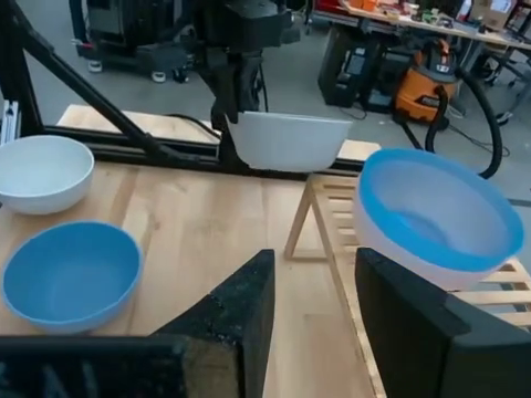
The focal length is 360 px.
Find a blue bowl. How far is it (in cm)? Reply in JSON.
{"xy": [72, 270], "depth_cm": 47.9}
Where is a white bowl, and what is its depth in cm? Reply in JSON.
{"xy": [35, 171], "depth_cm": 58.0}
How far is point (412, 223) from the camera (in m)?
0.423
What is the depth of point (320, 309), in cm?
53.5
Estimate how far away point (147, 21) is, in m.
2.584
